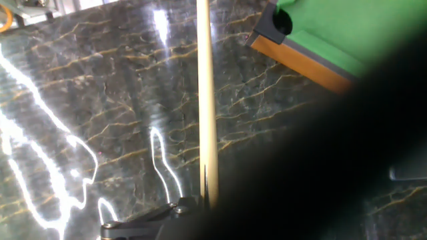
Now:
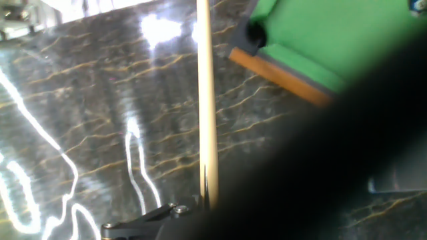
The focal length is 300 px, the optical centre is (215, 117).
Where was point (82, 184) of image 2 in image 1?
[104, 172]
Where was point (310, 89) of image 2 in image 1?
[336, 77]
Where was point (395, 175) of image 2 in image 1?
[415, 164]
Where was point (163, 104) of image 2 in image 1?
[184, 92]
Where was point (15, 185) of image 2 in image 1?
[36, 174]
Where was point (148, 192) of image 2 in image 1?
[171, 180]
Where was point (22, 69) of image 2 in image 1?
[40, 56]
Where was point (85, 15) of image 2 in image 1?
[104, 1]
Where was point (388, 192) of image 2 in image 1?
[409, 179]
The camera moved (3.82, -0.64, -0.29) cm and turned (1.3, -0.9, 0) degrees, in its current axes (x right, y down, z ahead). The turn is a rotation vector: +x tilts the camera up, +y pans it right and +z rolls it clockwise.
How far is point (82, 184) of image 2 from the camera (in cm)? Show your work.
Match in image 1: (104, 172)
Lens distortion: small
Corrected for the turn = (104, 172) rotated by (-1.3, 0.9, 0) degrees = (109, 179)
Parallax in x = 109 − 82 = 27 px
Pixels from centre = 109 − 215 = -106 px
Depth = (focal length × move right − pixels from centre × move ahead) ÷ parallax = (300 × 3.82 − (-106) × (-0.29)) ÷ 27 = (1146 − 30.74) ÷ 27 = 1115.26 ÷ 27 = 41.3 cm
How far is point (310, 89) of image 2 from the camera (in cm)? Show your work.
Match in image 1: (336, 77)
Lens distortion: small
Corrected for the turn = (336, 77) rotated by (-1.3, 0.9, 0) degrees = (341, 84)
Parallax in x = 341 − 310 = 31 px
Pixels from centre = 341 − 215 = 126 px
Depth = (focal length × move right − pixels from centre × move ahead) ÷ parallax = (300 × 3.82 − 126 × (-0.29)) ÷ 31 = (1146 − (-36.54)) ÷ 31 = 1182.54 ÷ 31 = 38.1 cm
